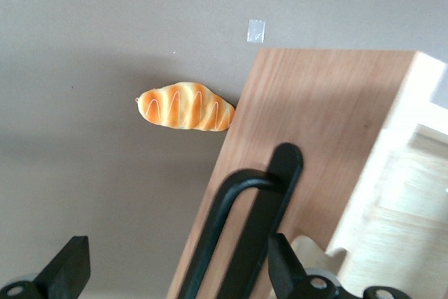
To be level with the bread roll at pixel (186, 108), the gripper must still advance 22.8 cm.
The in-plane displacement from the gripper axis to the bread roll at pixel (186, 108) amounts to 0.4 cm to the left and 3.9 cm up.
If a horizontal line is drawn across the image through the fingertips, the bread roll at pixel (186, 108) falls above it.
